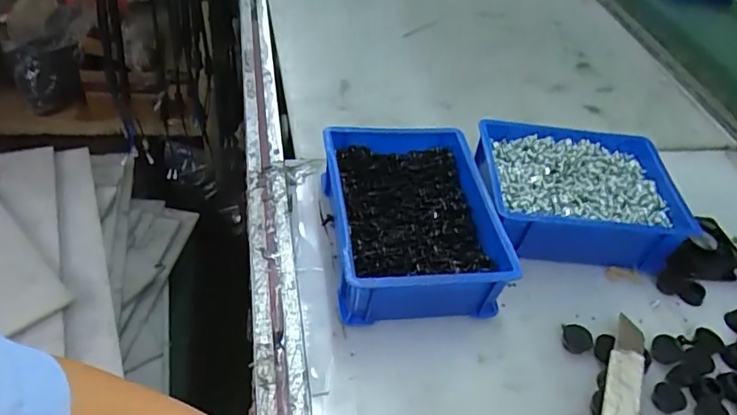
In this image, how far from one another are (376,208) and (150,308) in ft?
2.399

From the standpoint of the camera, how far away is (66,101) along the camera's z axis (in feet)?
3.697

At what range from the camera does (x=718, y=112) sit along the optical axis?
30.59 inches

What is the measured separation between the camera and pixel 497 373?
45.1cm

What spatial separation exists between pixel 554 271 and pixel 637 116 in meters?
0.363

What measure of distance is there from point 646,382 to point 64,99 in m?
1.154

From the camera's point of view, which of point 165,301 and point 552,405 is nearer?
point 552,405

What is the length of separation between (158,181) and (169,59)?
0.948 ft

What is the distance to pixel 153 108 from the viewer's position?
1.152 metres

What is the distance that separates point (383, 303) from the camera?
0.441m

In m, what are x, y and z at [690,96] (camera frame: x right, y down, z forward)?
(0.470, -0.161, 0.793)

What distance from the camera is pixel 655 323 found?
1.658ft

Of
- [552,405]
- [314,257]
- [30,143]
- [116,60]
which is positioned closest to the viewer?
[552,405]

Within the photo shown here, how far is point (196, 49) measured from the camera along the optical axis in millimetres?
1009

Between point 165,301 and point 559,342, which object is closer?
point 559,342

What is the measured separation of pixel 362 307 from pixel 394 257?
51 mm

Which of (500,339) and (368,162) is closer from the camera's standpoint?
(500,339)

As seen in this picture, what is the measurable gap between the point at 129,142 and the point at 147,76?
144 mm

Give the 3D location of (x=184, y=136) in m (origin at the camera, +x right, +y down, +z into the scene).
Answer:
(-0.419, -0.162, 1.236)

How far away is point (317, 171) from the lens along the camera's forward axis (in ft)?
1.907

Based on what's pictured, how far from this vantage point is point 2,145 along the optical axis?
44.77 inches

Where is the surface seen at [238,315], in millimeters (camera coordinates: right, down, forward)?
(-348, 287, 1450)

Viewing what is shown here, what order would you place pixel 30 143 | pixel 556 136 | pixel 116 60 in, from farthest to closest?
pixel 30 143, pixel 116 60, pixel 556 136
